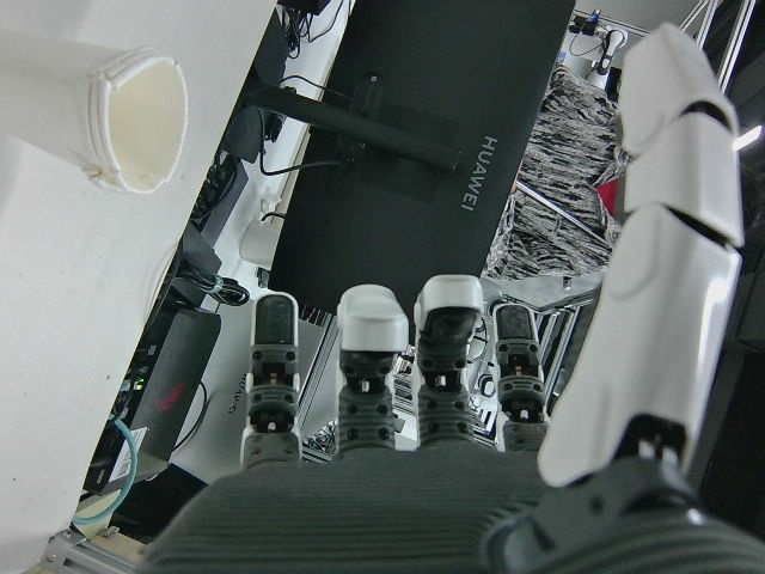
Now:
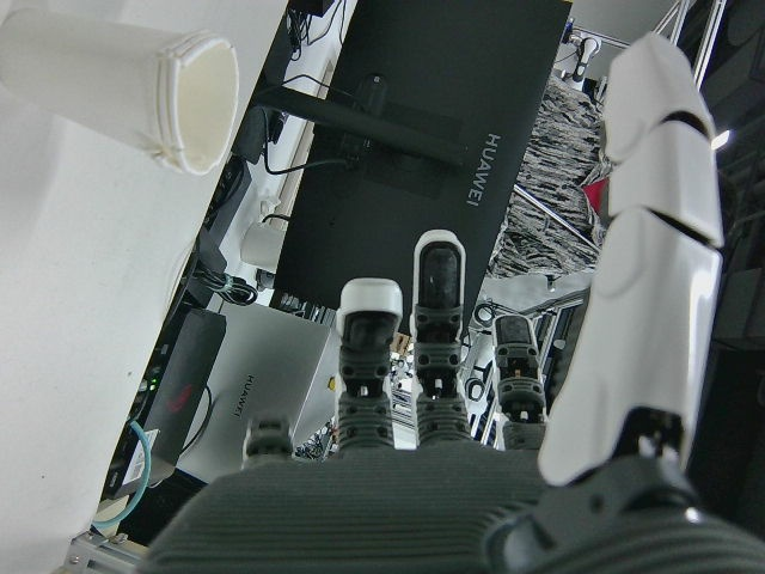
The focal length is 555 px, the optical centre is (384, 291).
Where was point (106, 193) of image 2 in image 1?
[72, 203]
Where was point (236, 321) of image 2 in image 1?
[230, 320]
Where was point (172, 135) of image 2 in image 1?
[107, 157]
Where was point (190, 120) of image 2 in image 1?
[139, 136]
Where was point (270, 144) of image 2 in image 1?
[268, 142]
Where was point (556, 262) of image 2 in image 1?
[567, 263]
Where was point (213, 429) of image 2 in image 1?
[208, 426]
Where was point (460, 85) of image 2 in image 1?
[458, 85]
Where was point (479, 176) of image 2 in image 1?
[475, 180]
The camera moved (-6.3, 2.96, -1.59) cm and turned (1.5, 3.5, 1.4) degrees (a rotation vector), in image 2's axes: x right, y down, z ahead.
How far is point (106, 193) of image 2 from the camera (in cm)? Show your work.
Match in image 1: (72, 203)
Lens distortion: small
Without the rotation = (72, 203) rotated by (-1.5, -3.5, -1.4) degrees = (25, 223)
Parallax in x = 25 - 106 = -81 px
Pixels from centre = 25 - 384 = -359 px
Depth = (focal length * move right - pixels from centre * move ahead) / parallax = (555 * (-6.3) - (-359) * (-1.59)) / (-81) = (-3496.5 - 570.81) / (-81) = -4067.31 / (-81) = 50.2 cm
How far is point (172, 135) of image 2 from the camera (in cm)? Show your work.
Match in image 1: (107, 157)
Lens distortion: small
Without the rotation = (107, 157) rotated by (-1.5, -3.5, -1.4) degrees = (62, 175)
Parallax in x = 62 - 172 = -110 px
Pixels from centre = 62 - 384 = -322 px
Depth = (focal length * move right - pixels from centre * move ahead) / parallax = (555 * (-6.3) - (-322) * (-1.59)) / (-110) = (-3496.5 - 511.98) / (-110) = -4008.48 / (-110) = 36.4 cm
